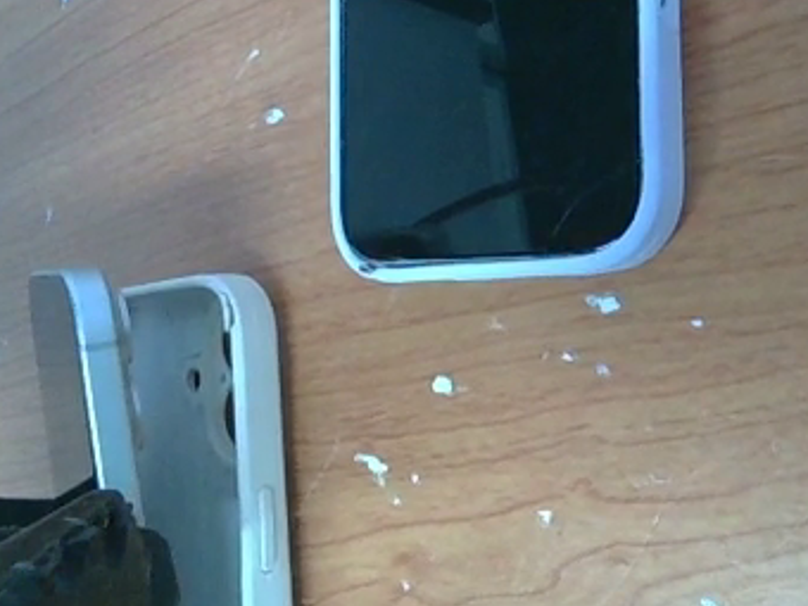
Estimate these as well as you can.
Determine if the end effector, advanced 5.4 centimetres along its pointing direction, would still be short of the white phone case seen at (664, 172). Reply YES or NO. YES
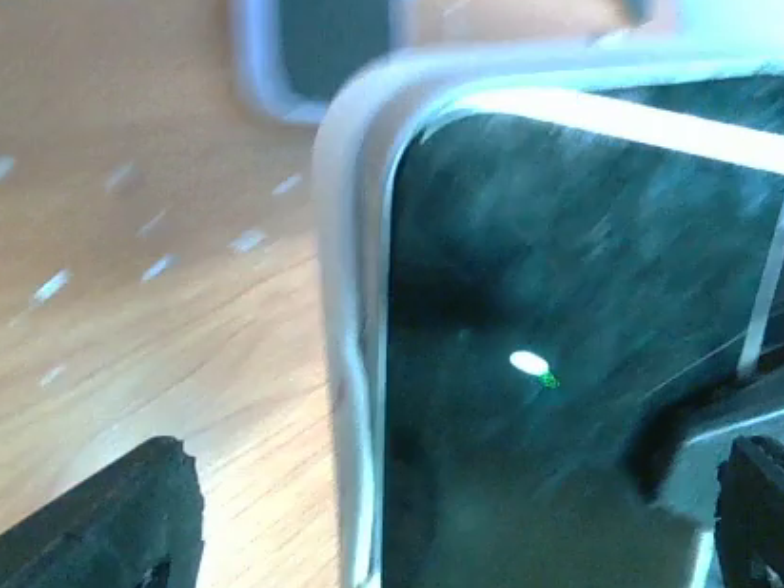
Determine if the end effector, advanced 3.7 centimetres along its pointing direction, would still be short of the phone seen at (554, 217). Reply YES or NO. NO
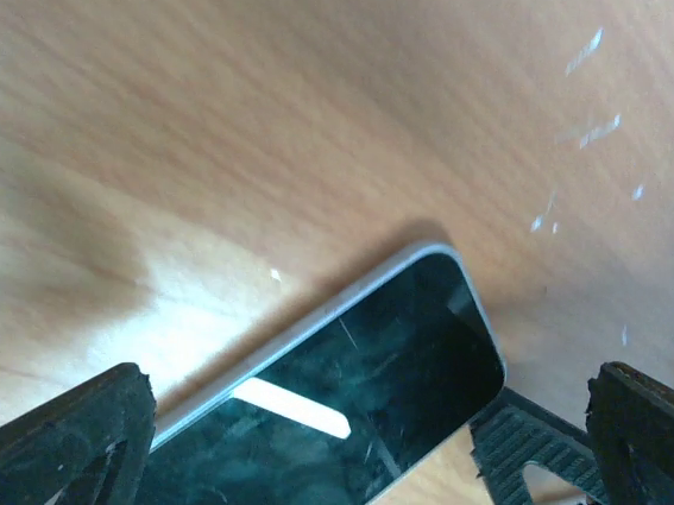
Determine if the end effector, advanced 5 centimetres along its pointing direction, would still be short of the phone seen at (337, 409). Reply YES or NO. NO
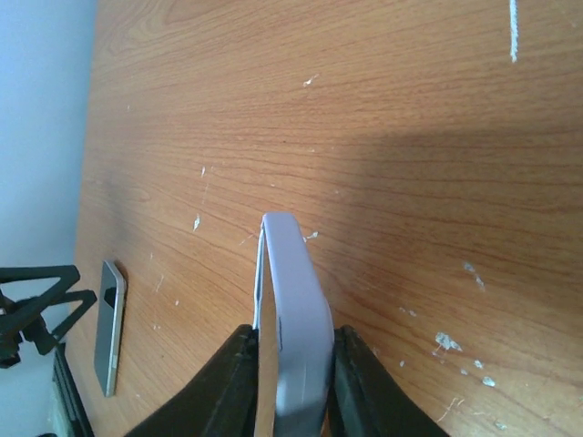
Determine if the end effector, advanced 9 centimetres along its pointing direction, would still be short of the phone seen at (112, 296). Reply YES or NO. YES
